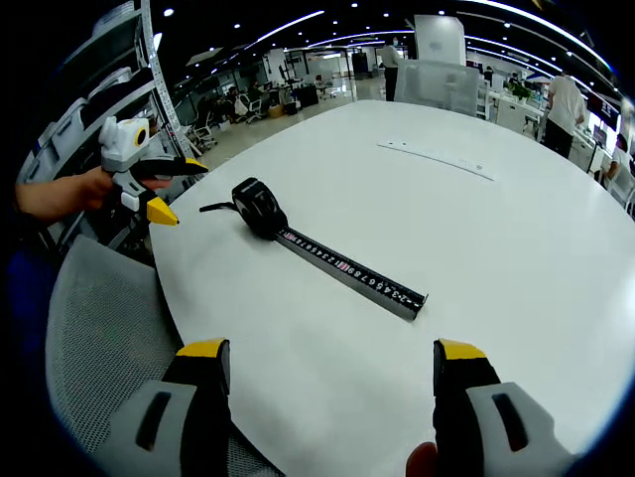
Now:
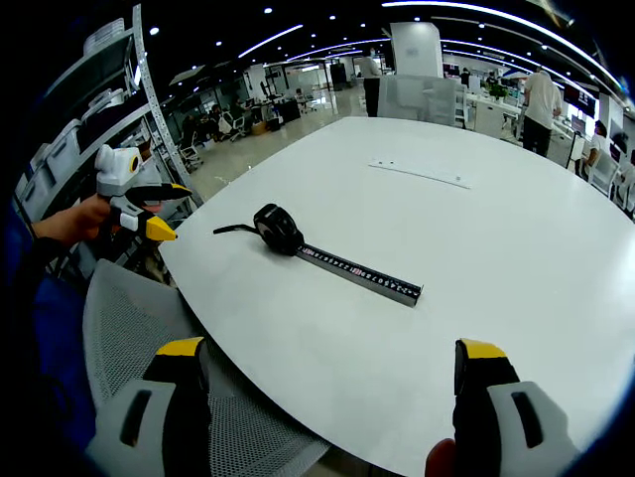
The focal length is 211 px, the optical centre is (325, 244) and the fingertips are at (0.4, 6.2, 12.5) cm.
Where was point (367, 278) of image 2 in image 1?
[355, 277]
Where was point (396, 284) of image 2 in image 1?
[392, 289]
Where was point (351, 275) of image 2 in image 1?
[336, 271]
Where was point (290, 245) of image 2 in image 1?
[269, 228]
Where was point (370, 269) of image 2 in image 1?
[360, 265]
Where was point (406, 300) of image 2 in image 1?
[403, 312]
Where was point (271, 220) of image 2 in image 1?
[247, 195]
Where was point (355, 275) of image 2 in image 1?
[341, 271]
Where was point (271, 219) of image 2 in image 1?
[247, 194]
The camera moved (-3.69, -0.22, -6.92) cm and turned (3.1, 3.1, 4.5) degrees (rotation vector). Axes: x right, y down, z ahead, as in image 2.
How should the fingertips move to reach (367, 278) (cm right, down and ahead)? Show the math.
Match in image 1: (355, 277)
Lens distortion: small
Without the rotation = (355, 277) rotated by (-3.1, -3.1, -4.5) degrees = (347, 287)
Disparity in x = 347 - 367 = -20 px
Pixels from centre = 347 - 325 = 22 px
Depth = (focal length * move right - pixels from centre * move ahead) / disparity = (211 * (-3.69) - 22 * (-6.92)) / (-20) = (-778.59 - (-152.24)) / (-20) = -626.35 / (-20) = 31.3 cm
Right of the camera ~ 6.4 cm
Down from the camera ~ 5.3 cm
Offset = (right, down, depth) - fingertips = (6.4, 5.3, 31.3) - (0.4, 6.2, 12.5) = (6.0, -0.9, 18.8) cm
Would the fingertips close on that exact spot? no
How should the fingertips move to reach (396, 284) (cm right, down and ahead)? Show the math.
Match in image 1: (392, 289)
Lens distortion: too large to triangulate
Estimated depth ~ 28.5 cm
Right of the camera ~ 10.1 cm
Down from the camera ~ 5.8 cm
Offset = (right, down, depth) - fingertips = (10.1, 5.8, 28.5) - (0.4, 6.2, 12.5) = (9.7, -0.4, 16.0) cm
Would the fingertips close on that exact spot? no
